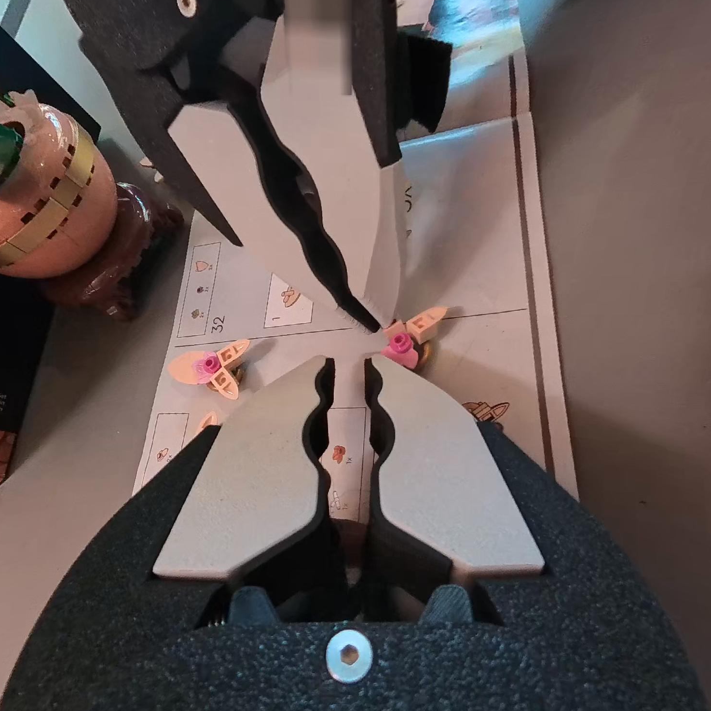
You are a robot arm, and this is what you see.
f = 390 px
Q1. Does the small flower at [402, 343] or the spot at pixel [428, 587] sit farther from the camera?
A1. That would be the small flower at [402, 343].

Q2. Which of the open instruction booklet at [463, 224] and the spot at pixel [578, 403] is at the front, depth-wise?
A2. The spot at pixel [578, 403].

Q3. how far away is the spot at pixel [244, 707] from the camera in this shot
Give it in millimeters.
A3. Close to 42 mm.

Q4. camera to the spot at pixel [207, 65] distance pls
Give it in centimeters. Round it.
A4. Approximately 12 cm.

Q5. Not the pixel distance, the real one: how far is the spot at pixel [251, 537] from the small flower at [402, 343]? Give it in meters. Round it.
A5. 0.09 m or so.

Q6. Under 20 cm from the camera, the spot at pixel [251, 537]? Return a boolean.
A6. True

